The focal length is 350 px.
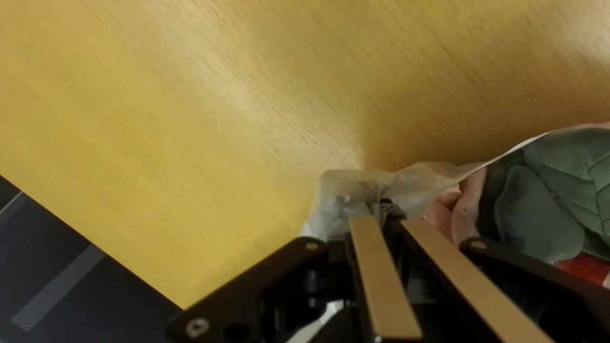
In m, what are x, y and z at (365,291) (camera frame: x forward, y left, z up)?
(0.086, -0.014, -0.029)

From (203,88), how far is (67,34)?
0.505ft

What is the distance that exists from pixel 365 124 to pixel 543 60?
13.5cm

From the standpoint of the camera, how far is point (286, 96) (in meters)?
0.319

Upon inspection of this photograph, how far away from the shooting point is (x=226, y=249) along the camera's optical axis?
0.487 meters

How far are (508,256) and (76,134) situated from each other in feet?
1.603

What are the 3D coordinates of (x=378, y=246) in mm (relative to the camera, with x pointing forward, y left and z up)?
(109, -22, -23)

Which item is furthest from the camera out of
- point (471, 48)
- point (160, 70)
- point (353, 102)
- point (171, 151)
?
point (171, 151)

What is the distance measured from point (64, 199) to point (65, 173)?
0.218 feet

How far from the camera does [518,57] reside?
245mm

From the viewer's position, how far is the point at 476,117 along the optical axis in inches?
10.96

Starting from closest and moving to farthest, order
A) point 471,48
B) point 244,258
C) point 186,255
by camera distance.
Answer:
point 471,48 → point 244,258 → point 186,255

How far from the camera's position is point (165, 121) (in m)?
0.382

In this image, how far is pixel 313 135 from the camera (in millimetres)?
334

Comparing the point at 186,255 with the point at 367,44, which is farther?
the point at 186,255

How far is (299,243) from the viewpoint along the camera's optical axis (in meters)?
0.117

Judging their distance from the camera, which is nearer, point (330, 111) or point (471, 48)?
point (471, 48)

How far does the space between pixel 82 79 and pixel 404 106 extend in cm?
34.4

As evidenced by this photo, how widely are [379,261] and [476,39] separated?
21.4 cm

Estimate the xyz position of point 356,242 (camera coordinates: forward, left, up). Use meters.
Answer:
(0.111, -0.016, -0.022)

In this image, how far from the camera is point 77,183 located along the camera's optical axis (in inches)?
19.67

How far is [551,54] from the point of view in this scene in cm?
23.8

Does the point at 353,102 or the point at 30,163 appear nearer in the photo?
the point at 353,102
